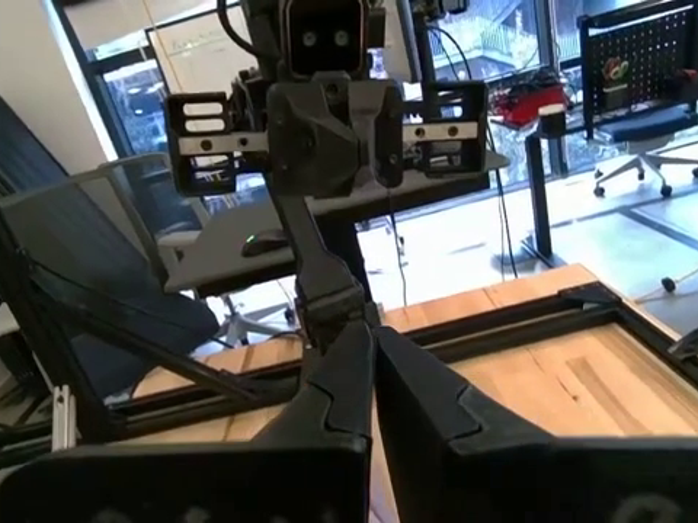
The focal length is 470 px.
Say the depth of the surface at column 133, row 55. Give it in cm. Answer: Around 319.9 cm.
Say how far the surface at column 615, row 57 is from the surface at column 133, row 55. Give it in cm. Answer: 293.3 cm or so.
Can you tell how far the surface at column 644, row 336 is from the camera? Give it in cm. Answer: The camera is 58.0 cm from the surface at column 644, row 336.
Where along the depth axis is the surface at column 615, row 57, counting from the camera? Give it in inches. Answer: It's 76.3 in away.
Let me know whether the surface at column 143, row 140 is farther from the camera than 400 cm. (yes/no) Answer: no
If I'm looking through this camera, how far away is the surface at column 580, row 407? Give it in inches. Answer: It's 20.2 in away.
